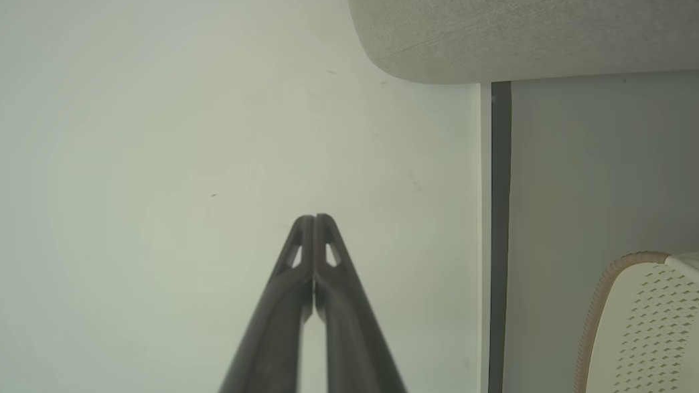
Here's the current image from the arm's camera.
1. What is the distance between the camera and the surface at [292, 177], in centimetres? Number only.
62.7
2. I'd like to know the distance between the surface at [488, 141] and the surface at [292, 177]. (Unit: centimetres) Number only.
40.3
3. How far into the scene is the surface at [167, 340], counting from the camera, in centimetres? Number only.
64.3
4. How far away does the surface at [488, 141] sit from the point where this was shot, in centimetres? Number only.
69.2
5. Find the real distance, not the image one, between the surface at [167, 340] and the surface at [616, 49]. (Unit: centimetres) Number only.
79.3
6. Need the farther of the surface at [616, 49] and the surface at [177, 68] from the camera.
surface at [177, 68]
